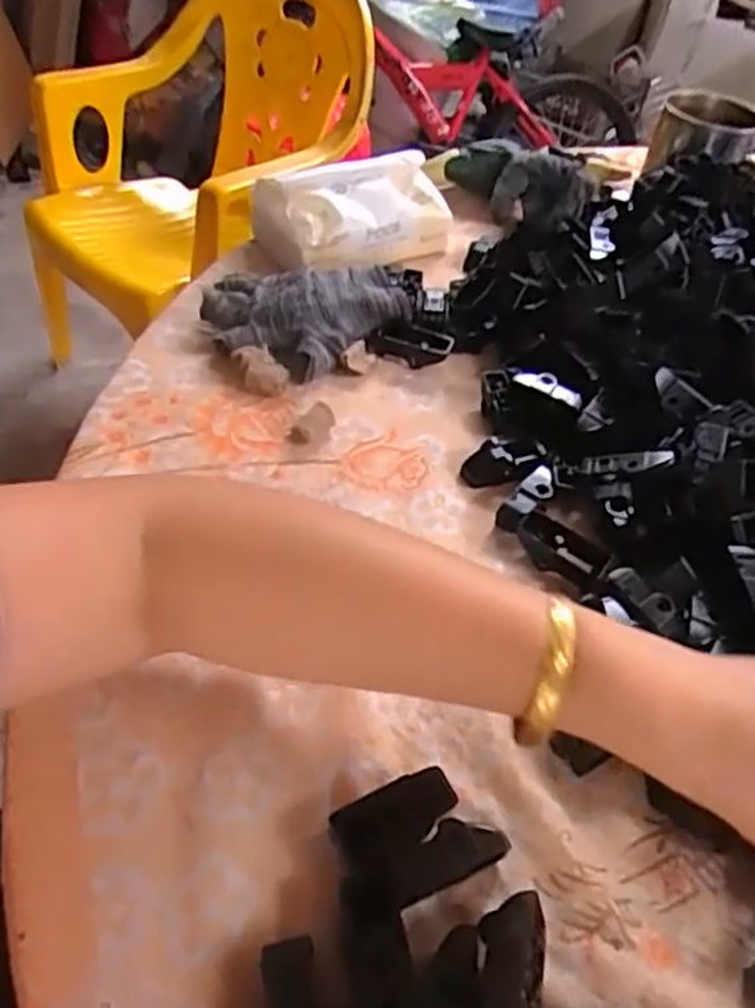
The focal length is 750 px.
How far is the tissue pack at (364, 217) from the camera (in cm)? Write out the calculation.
Opposite edges: (252, 237), (446, 203)
Real size: about 15.8 cm
Size in pixels = sqrt((446 - 252)^2 + (237 - 203)^2) = 197 px
Distance = focal length * real size / size in pixels = 750 * 15.8 / 197 = 60.2 cm
